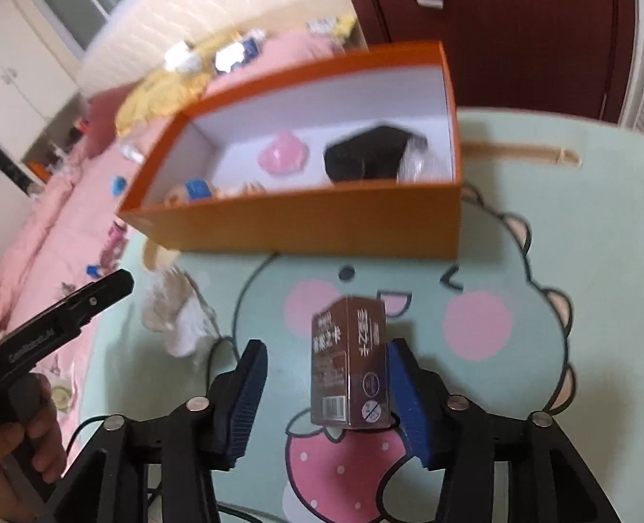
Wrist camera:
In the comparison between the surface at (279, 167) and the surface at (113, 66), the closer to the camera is the surface at (279, 167).
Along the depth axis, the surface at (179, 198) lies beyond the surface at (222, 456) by 16.0 cm.
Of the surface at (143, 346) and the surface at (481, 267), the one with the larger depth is the surface at (143, 346).
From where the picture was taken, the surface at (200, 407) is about 7.1 cm away.
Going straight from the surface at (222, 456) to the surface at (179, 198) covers 21.0 cm.
